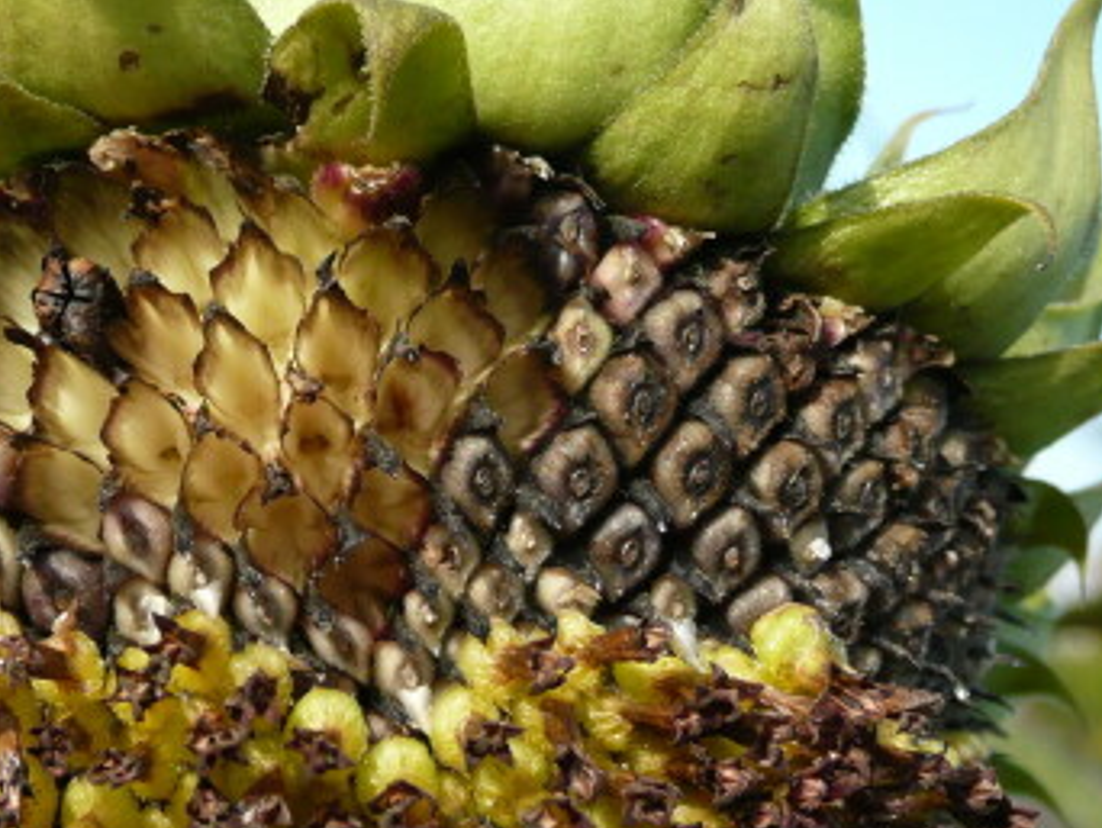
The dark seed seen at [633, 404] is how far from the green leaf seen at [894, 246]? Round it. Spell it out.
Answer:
Two centimetres
